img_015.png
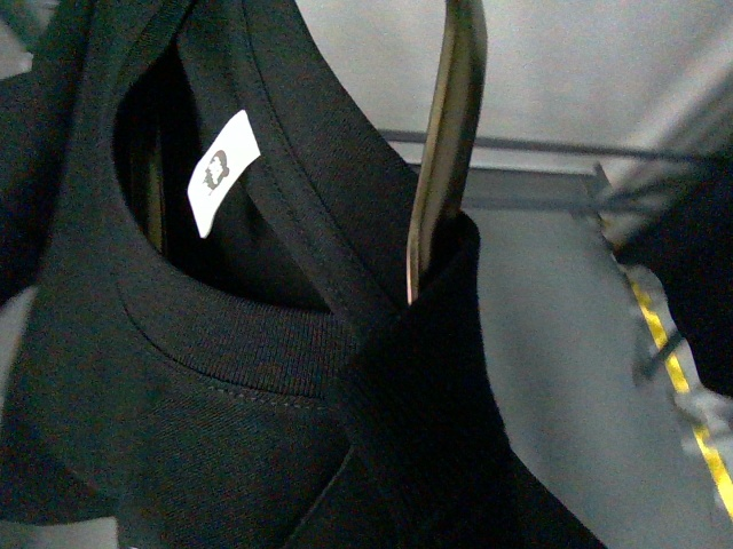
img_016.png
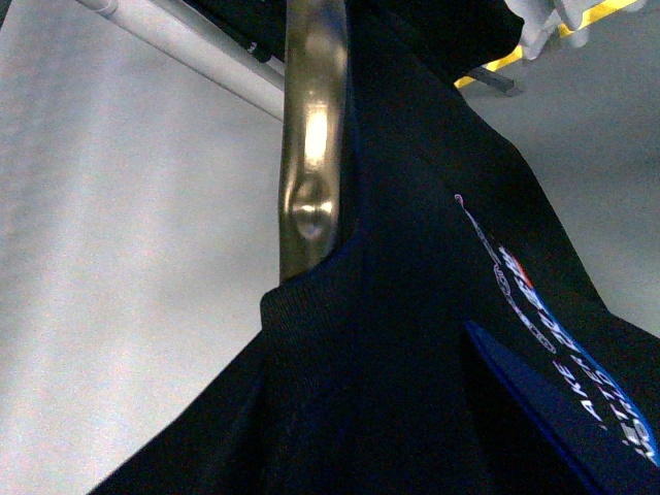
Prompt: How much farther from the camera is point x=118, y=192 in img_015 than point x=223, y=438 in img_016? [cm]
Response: 6.4 centimetres

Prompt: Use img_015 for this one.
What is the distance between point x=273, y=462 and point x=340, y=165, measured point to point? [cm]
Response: 5.9 centimetres

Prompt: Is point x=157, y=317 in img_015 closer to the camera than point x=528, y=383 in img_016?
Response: no

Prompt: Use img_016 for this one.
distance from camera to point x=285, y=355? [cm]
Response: 7.2 centimetres

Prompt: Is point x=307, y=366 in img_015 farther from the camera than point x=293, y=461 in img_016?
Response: yes

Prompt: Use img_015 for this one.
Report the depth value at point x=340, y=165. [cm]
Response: 8.5 centimetres

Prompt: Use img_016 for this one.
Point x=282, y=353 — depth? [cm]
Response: 7.2 centimetres

